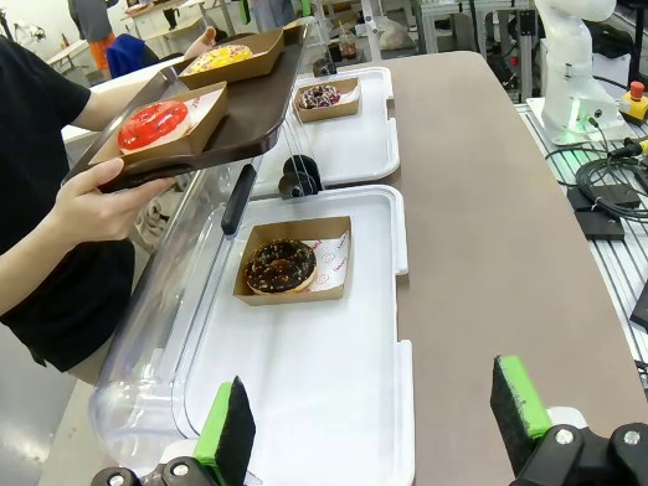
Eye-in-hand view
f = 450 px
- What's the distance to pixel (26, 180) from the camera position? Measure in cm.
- 54.0 centimetres
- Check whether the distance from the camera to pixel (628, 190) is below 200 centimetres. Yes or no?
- yes
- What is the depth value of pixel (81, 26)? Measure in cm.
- 366.2 centimetres
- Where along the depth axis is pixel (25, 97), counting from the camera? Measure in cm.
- 56.1 centimetres
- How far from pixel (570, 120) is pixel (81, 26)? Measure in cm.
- 446.8 centimetres
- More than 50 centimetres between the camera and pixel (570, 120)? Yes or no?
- yes
